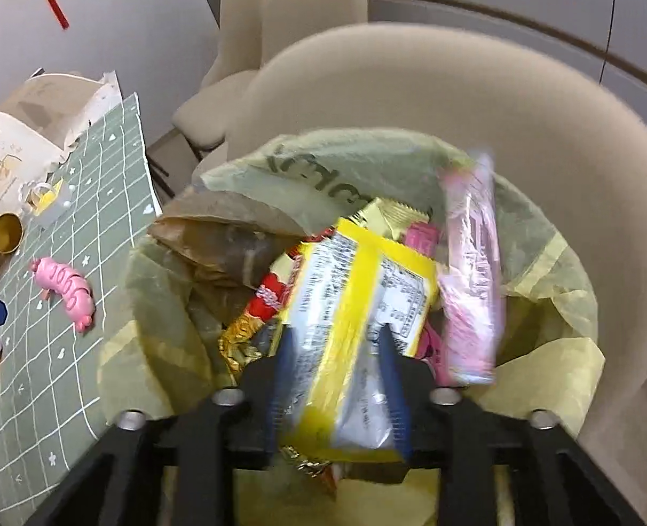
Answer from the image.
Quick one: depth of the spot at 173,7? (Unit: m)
About 1.402 m
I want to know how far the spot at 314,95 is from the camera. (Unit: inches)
About 8.0 in
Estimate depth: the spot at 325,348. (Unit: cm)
About 12.9 cm
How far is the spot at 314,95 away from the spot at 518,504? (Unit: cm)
About 23.3 cm
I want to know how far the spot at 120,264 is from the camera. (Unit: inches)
About 11.0 in
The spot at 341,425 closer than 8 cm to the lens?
No
